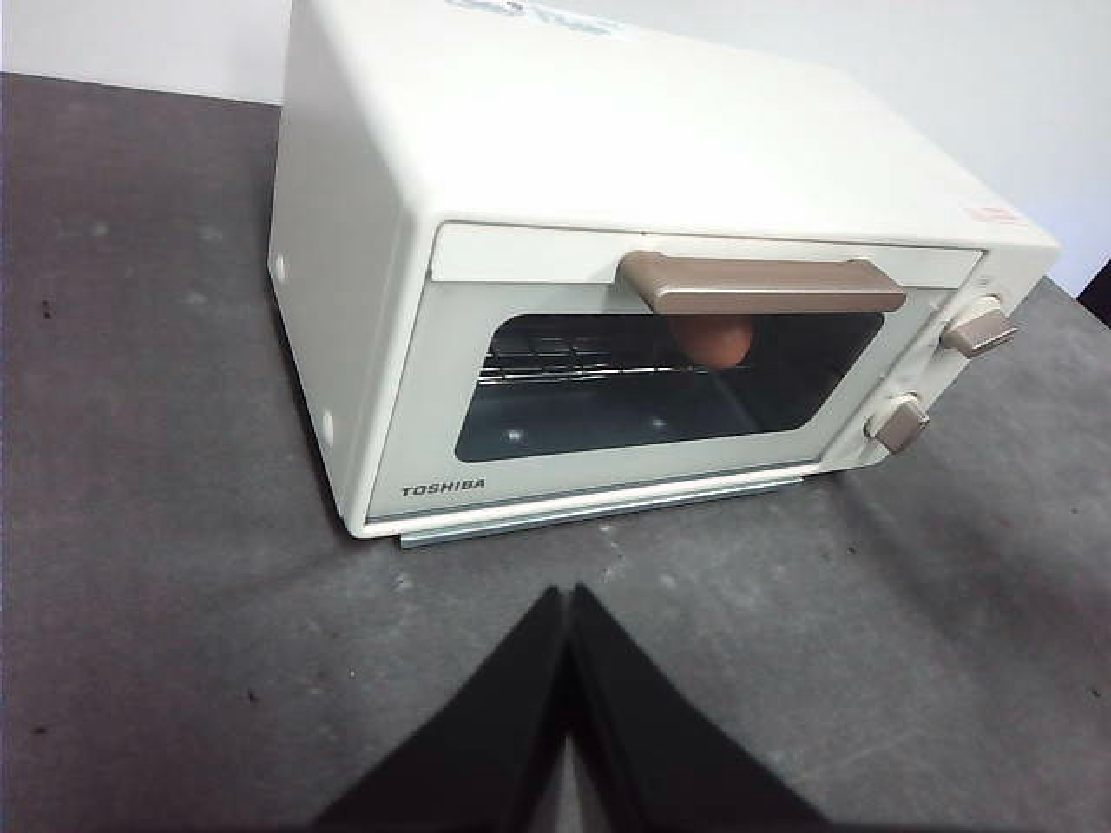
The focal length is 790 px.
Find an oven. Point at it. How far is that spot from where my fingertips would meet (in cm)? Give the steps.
Where the fingertips would meet: pixel (575, 606), depth: about 12.3 cm
Oven: pixel (608, 158), depth: about 31.5 cm
Ahead = object depth - fingertip depth = 31.5 - 12.3 = 19.2 cm
Right of the fingertips: about 1.5 cm
Down from the fingertips: about -13.3 cm
Total distance = sqrt(ahead^2 + right^2 + down^2) = sqrt(19.2^2 + 1.5^2 + (-13.3)^2) = 23.4 cm
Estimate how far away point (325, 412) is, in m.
0.373
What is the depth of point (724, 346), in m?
0.392
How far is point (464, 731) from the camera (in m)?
0.081
